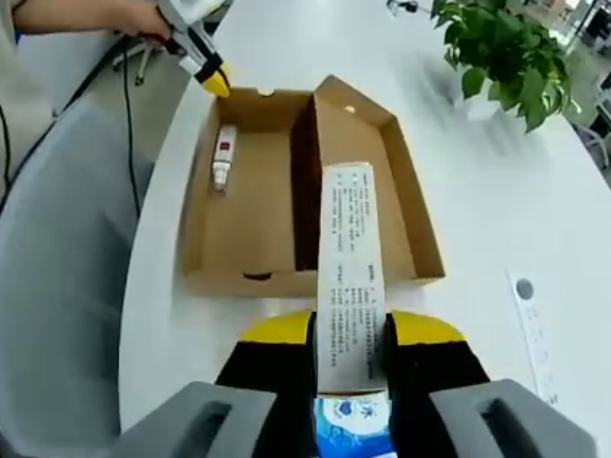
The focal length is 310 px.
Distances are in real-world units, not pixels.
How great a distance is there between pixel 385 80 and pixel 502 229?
0.43m

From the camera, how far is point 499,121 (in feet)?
2.09

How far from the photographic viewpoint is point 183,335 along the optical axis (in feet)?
1.10

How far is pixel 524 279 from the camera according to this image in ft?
1.38

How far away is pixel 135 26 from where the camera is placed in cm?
30.1

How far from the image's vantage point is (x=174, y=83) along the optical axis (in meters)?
1.65

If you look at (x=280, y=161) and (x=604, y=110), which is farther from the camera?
(x=604, y=110)

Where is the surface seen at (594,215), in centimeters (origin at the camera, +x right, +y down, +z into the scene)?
(71.9, 0.2, 51.7)

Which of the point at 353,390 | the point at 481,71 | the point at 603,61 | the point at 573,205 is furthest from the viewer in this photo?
the point at 603,61

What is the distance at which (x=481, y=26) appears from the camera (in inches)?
16.09

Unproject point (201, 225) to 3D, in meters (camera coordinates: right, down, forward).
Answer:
(-0.135, -0.001, 0.379)

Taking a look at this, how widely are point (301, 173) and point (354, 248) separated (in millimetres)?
351

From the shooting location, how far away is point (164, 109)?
153.9 cm

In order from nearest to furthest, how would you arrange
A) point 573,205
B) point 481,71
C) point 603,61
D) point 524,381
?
point 524,381
point 481,71
point 573,205
point 603,61

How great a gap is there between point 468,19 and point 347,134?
387 millimetres

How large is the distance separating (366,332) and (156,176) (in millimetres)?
430

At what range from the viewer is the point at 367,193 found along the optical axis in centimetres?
14.5

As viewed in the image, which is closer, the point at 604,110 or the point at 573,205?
the point at 573,205

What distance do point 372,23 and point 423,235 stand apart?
0.80 m

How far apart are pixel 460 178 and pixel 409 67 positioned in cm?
38.6

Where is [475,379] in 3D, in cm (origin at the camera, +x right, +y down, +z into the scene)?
(4.2, 4.2, 6.5)

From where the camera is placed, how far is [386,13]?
89.5 cm

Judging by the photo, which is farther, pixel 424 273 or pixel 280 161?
pixel 280 161
